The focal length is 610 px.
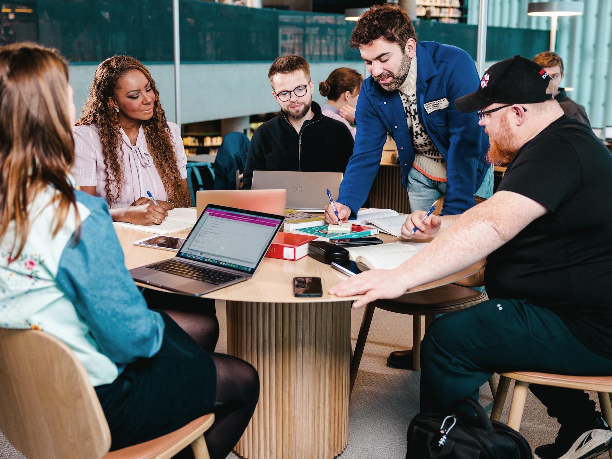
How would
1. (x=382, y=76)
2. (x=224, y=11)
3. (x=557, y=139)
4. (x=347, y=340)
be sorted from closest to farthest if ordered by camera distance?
(x=557, y=139) → (x=347, y=340) → (x=382, y=76) → (x=224, y=11)

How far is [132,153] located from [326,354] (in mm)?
1285

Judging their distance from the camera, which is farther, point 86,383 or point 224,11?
point 224,11

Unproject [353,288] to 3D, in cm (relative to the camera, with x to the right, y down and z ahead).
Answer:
(12, 15, 154)

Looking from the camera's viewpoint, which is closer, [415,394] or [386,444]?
[386,444]

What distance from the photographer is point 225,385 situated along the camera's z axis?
1.52m

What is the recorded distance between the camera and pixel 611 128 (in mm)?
8585

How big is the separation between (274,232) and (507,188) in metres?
0.64

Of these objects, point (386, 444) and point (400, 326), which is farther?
point (400, 326)

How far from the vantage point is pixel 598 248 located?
5.33 ft

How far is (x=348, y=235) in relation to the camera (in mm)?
2089

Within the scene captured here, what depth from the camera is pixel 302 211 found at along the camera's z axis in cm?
252

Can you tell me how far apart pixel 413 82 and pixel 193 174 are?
2.13m

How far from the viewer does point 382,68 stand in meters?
2.49

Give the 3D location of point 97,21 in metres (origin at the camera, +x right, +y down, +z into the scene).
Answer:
(-1.74, -1.73, 5.04)

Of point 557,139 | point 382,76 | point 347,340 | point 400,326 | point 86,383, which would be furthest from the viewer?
point 400,326

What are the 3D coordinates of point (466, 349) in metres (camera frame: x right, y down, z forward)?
(0.45, 0.33, 1.71)

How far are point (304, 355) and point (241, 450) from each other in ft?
1.51

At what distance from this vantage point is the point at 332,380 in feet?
6.68

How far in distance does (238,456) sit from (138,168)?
1273mm

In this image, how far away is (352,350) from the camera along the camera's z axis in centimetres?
316

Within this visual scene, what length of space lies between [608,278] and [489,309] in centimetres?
31

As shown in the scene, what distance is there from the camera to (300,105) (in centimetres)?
302
